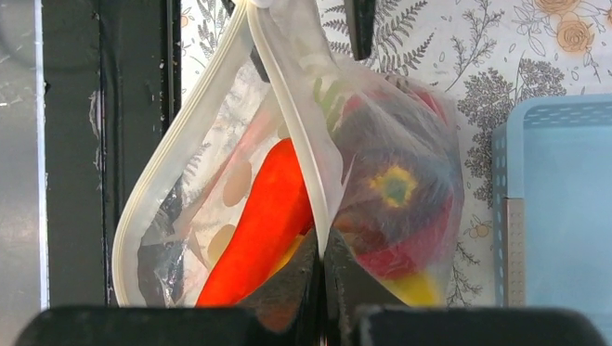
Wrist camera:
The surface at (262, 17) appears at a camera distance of 12.5 cm.
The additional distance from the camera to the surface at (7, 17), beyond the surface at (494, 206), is 8.1 cm.
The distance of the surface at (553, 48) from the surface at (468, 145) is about 10.8 cm.
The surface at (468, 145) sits 34.1 cm from the camera.
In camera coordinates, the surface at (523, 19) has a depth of 33.8 cm.
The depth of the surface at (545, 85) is 33.3 cm.
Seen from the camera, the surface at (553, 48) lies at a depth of 33.4 cm.
